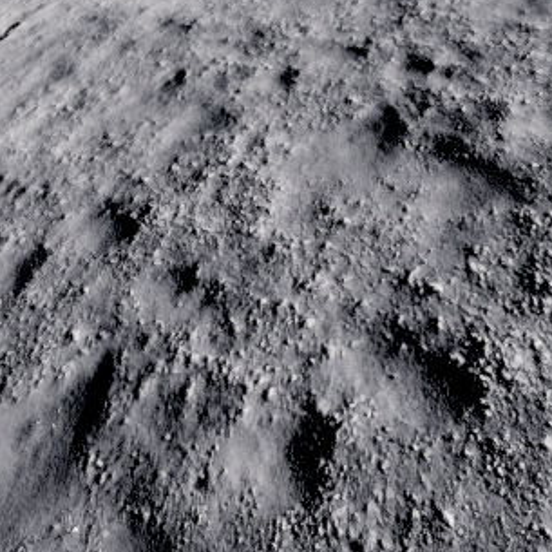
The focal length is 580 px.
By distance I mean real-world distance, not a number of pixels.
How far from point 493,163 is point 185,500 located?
3.87 meters

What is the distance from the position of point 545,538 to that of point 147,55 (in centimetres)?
965

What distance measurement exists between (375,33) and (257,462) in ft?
22.1

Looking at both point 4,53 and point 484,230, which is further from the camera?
point 4,53

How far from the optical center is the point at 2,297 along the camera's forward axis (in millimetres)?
6421

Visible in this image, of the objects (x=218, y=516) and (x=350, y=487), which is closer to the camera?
(x=350, y=487)

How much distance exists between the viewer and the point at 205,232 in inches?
237

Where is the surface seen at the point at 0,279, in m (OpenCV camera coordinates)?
(-2.81, 0.02, 6.67)

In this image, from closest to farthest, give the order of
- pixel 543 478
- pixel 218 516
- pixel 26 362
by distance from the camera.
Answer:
1. pixel 543 478
2. pixel 218 516
3. pixel 26 362

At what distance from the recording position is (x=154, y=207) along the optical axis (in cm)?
668

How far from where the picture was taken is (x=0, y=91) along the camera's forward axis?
35.1ft

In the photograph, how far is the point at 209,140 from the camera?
7.47 metres

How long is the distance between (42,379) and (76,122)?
4.89m

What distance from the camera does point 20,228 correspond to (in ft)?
23.9

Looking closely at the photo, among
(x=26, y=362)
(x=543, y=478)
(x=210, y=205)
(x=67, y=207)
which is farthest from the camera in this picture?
(x=67, y=207)

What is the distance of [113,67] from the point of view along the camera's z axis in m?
10.2

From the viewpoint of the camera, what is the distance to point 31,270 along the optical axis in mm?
6596

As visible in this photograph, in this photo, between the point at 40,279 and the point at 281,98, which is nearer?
the point at 40,279

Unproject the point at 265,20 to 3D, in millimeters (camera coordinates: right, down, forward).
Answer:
(-139, -4466, 10087)

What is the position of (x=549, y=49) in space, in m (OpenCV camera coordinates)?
(3.29, -2.73, 6.42)

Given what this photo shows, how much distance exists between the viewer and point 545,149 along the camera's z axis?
5.13m

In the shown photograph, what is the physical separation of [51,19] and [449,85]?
9.92m

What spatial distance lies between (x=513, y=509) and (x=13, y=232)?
6252mm
